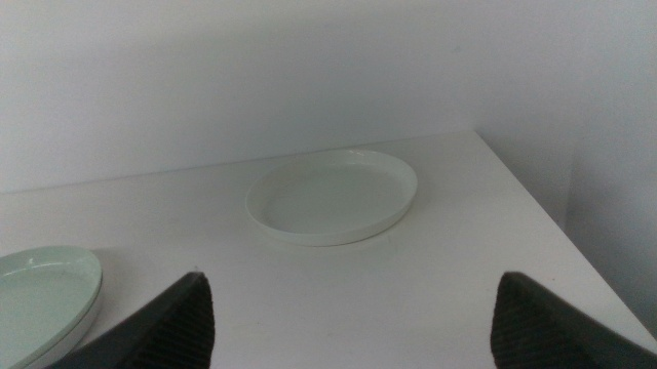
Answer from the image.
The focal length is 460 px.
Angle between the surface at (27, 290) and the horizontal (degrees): 3
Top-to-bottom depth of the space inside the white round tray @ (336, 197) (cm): 1.6
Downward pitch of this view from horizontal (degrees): 29
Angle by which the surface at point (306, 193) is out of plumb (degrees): 89
